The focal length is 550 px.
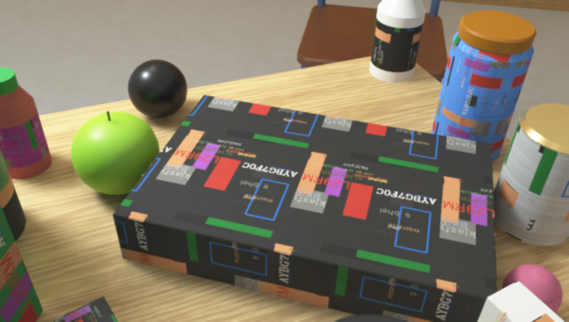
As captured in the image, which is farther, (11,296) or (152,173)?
(152,173)

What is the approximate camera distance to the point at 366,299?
0.415m

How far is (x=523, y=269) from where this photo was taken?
420 mm

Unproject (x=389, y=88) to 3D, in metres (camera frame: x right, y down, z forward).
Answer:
(0.136, -0.094, 0.706)

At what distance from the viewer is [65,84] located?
7.608 ft

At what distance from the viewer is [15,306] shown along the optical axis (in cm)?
38.7

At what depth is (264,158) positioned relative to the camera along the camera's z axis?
497 mm

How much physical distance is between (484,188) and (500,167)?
125 millimetres

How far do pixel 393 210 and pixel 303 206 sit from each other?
2.89 inches

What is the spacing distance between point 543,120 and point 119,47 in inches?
95.35

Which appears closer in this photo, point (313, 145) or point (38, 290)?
point (38, 290)

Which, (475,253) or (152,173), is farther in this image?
(152,173)

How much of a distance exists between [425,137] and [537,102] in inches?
78.93

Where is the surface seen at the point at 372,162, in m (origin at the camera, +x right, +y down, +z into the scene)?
(0.080, 0.001, 0.497)

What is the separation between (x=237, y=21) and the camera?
2.865 m

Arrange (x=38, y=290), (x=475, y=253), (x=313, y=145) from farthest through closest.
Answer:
(x=313, y=145), (x=38, y=290), (x=475, y=253)

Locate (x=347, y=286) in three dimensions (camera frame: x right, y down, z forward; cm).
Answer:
(4.7, 9.5, 41.2)

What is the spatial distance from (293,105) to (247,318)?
310 mm

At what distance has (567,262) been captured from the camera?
478 mm

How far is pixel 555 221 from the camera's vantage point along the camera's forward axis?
46.8 cm

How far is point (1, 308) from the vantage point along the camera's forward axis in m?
0.370

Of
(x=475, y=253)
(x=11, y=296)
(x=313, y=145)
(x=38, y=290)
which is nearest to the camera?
(x=11, y=296)

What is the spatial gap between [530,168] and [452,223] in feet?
0.270
